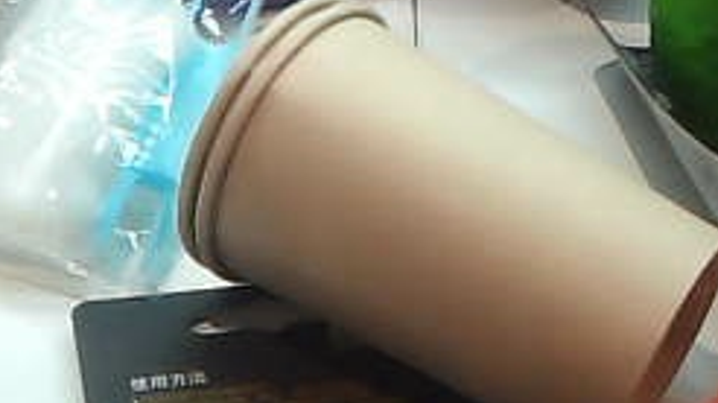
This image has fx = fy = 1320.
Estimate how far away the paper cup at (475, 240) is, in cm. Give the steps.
Physical span ~ 5.7 cm
Opposite edges: (401, 361), (545, 128)
Span in pixels = sqrt((545 - 401)**2 + (361 - 128)**2) = 274 px
Distance = focal length * physical span / span in pixels = 1320 * 5.7 / 274 = 27.5 cm
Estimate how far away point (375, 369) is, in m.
0.297
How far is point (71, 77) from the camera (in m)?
0.330
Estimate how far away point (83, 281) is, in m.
0.326
